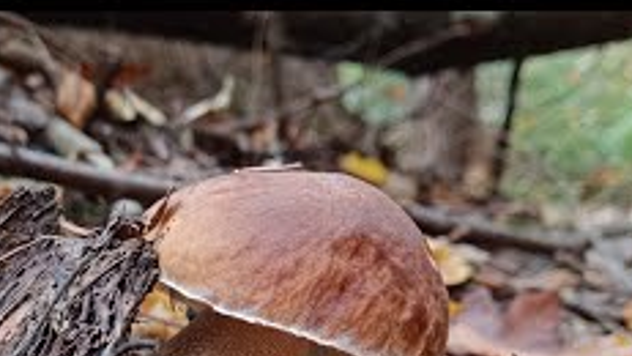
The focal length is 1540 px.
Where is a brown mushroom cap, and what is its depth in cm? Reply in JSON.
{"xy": [313, 272], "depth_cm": 39.5}
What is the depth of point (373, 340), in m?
0.400
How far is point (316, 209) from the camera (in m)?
0.404
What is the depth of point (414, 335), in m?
0.408
